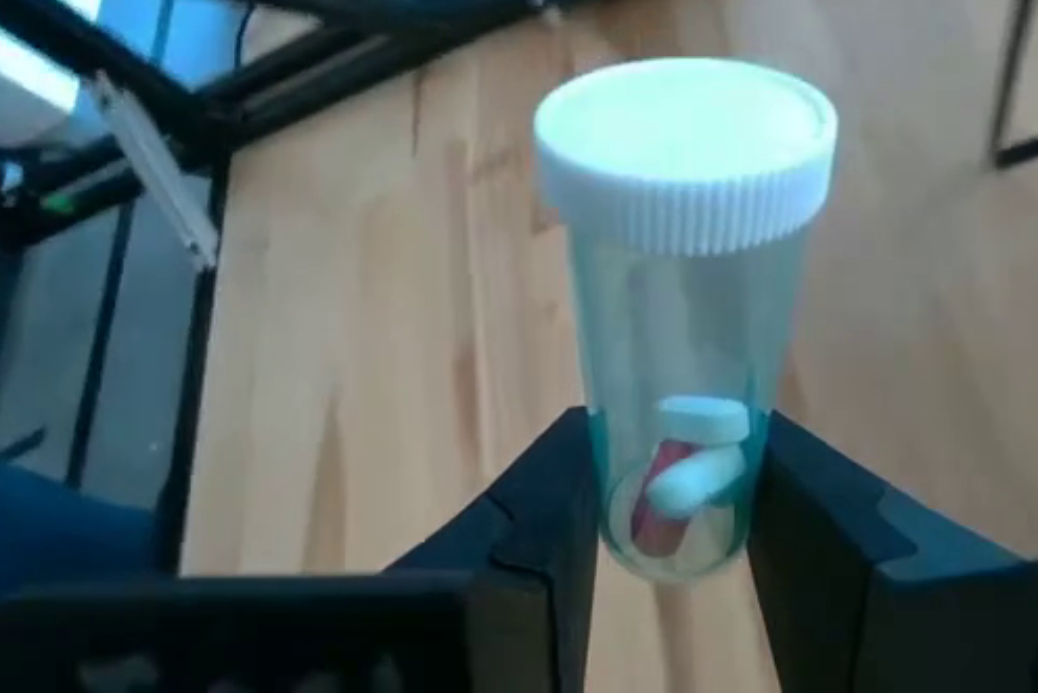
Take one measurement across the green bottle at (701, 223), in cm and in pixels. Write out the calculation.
True size ≈ 5.7 cm
Edges: (673, 59), (752, 510)
Apparent size = √((752 − 673)² + (510 − 59)²) = 458 px
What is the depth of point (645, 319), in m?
0.068
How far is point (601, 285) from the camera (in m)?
0.068
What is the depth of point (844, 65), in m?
0.372
